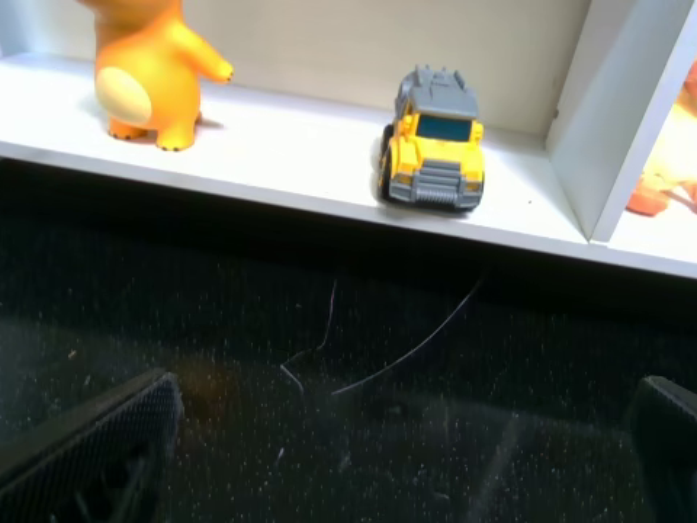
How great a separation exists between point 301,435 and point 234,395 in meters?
0.05

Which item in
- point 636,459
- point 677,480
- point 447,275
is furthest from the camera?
point 447,275

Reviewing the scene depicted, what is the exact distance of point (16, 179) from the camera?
46.2cm

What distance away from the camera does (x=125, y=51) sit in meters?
0.30

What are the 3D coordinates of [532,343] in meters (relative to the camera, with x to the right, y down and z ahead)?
(0.135, 0.060, 0.336)

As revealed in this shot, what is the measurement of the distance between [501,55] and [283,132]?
20.6cm

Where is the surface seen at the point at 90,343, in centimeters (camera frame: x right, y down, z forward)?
(-16.0, 5.1, 30.3)

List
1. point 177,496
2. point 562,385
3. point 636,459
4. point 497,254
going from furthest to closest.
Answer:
point 497,254
point 562,385
point 636,459
point 177,496

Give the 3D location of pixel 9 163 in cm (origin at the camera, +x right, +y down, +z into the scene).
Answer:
(-33.4, -9.7, 48.3)

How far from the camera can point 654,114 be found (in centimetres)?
23.9

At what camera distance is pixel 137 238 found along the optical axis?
39.8 cm

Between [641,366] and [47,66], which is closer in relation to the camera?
[641,366]

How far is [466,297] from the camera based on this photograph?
0.37m

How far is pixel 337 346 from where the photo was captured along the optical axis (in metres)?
0.32

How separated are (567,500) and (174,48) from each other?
35.1cm

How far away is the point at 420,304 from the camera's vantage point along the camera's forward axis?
1.184 ft

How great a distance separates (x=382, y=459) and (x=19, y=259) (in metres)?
0.31

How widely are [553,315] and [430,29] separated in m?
0.27

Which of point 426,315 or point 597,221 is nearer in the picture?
point 597,221

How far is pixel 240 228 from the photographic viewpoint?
1.395ft

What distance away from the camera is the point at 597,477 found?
250 millimetres

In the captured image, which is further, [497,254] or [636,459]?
[497,254]

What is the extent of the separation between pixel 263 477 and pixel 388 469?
0.06m
